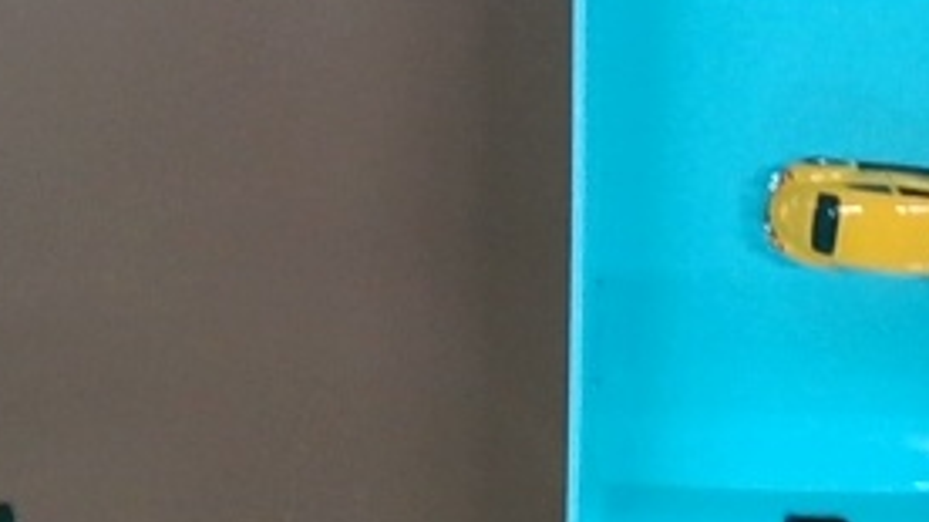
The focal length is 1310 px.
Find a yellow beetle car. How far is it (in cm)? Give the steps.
Pixel: (836, 213)
Endpoints: (886, 271), (897, 167)
Apparent size = sqrt((897 - 886)**2 + (271 - 167)**2) = 105 px
True size ~ 4.5 cm
Depth = focal length * true size / apparent size = 1310 * 4.5 / 105 = 56.1 cm
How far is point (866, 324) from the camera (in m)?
0.590
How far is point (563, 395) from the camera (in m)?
0.604
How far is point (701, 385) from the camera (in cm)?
59.9
